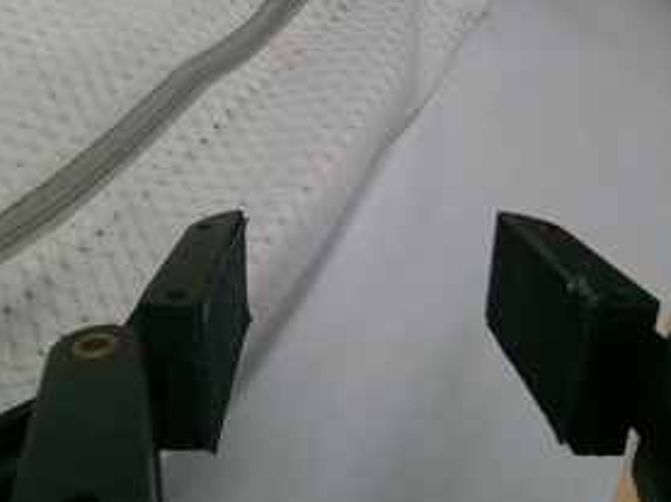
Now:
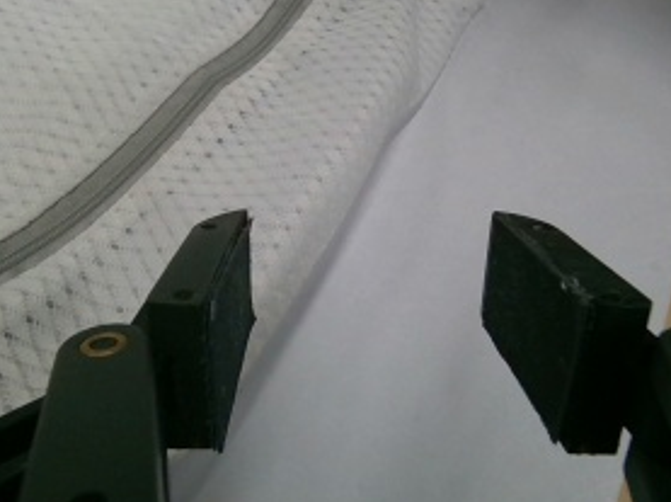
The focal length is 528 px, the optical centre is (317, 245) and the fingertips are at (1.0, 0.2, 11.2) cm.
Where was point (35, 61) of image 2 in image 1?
[10, 45]
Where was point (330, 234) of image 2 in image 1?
[317, 245]
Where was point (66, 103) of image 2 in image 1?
[42, 91]
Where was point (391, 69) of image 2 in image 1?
[389, 74]
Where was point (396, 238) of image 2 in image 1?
[384, 253]
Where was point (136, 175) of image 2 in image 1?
[113, 173]
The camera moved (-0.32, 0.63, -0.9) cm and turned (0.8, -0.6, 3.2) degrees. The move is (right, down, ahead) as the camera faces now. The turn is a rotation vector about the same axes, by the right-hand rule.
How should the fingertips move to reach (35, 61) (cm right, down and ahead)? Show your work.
Match in image 1: (10, 45)
Lens distortion: small
With the camera's turn undone = (10, 45) rotated by (-0.8, 0.6, -3.2) degrees = (9, 72)
Shift in x = 9 − 35 = -26 px
Pixels from centre = 9 − 317 = -308 px
Depth = (focal length × move right − pixels from centre × move ahead) / shift = (528 × (-0.32) − (-308) × (-0.9)) / (-26) = (-168.96 − 277.2) / (-26) = -446.16 / (-26) = 17.2 cm
Right of the camera = (x − centre x) × depth / focal length = (35 − 317) × 17.2 / 528 = -9.2 cm
Down from the camera = (y − centre y) × depth / focal length = (61 − 245) × 17.2 / 528 = -6.0 cm
From the fingertips = (right, down, depth) − fingertips = (-9.2, -6.0, 17.2) − (1.0, 0.2, 11.2) = (-10.2, -6.2, 6.0) cm
If I closed now, would that point be between the fingertips? no
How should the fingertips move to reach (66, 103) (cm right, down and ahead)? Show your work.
Match in image 1: (42, 91)
Lens distortion: small
With the camera's turn undone = (42, 91) rotated by (-0.8, 0.6, -3.2) degrees = (42, 115)
Shift in x = 42 − 66 = -24 px
Pixels from centre = 42 − 317 = -275 px
Depth = (focal length × move right − pixels from centre × move ahead) / shift = (528 × (-0.32) − (-275) × (-0.9)) / (-24) = (-168.96 − 247.5) / (-24) = -416.46 / (-24) = 17.4 cm
Right of the camera = (x − centre x) × depth / focal length = (66 − 317) × 17.4 / 528 = -8.3 cm
Down from the camera = (y − centre y) × depth / focal length = (103 − 245) × 17.4 / 528 = -4.7 cm
From the fingertips = (right, down, depth) − fingertips = (-8.3, -4.7, 17.4) − (1.0, 0.2, 11.2) = (-9.3, -4.9, 6.2) cm
If I closed now, would that point be between the fingertips? no
